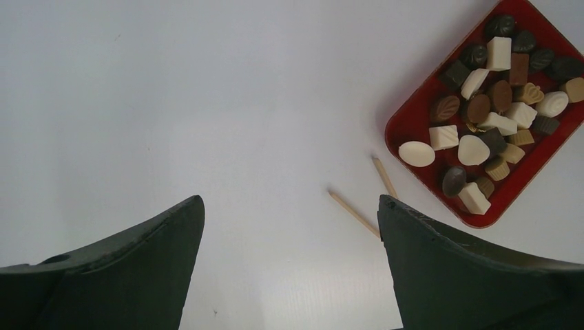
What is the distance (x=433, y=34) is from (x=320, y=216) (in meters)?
0.253

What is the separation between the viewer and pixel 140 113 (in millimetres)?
323

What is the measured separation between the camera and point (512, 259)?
0.223 ft

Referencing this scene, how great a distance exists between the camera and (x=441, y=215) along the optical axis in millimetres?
343

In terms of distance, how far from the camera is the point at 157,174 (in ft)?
1.059

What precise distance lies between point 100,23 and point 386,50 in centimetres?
32.1

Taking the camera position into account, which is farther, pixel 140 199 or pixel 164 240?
pixel 140 199

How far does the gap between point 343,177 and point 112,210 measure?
257 millimetres

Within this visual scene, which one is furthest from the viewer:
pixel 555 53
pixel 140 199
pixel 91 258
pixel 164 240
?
pixel 555 53

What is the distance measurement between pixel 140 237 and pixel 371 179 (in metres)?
0.284

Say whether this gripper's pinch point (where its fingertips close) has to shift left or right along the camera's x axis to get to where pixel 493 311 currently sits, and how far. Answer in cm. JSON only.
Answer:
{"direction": "right", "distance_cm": 4.5}

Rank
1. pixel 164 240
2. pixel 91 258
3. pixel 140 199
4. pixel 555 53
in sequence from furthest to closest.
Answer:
1. pixel 555 53
2. pixel 140 199
3. pixel 164 240
4. pixel 91 258

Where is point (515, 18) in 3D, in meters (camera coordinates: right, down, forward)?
(0.260, -0.173, 0.343)

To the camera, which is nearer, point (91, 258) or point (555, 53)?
point (91, 258)

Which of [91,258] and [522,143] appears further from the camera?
[522,143]

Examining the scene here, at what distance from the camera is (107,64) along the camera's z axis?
321 millimetres

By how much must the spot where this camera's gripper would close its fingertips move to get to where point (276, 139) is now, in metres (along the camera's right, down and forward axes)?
(-0.017, -0.048, 0.183)

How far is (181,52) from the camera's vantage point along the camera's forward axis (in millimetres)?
327

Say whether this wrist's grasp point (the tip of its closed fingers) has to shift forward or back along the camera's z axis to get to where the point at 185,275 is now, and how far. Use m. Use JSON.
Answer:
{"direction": "back", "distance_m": 0.027}

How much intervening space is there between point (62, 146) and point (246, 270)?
0.241 metres

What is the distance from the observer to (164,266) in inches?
4.03

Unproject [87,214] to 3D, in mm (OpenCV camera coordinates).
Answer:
(-223, 53, 317)

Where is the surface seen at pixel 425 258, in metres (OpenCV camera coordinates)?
(0.043, 0.030, 0.095)

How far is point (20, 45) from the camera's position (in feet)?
1.036

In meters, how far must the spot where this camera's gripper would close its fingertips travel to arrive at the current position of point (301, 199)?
0.185

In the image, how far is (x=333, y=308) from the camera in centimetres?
33.3

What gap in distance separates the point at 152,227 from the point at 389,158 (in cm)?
29.0
